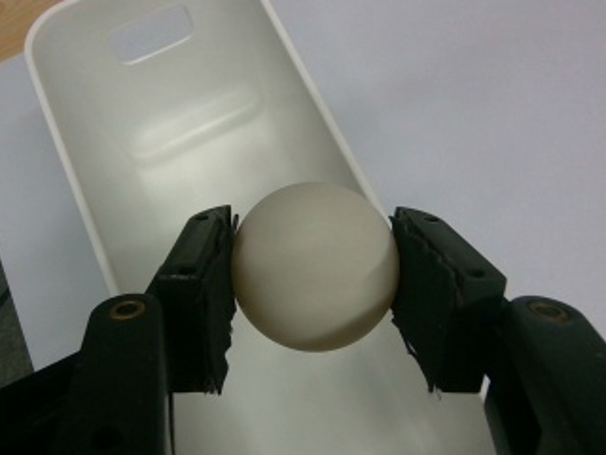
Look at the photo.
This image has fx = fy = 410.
Locate the white bin with one point. It may not be in the frame, in which case answer 'none'.
column 158, row 133

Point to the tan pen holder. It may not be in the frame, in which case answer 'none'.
none

does the white ball sit further than 200 millimeters away from the lens
(yes/no)
It may not be in the frame, in which case answer 'none'.
no

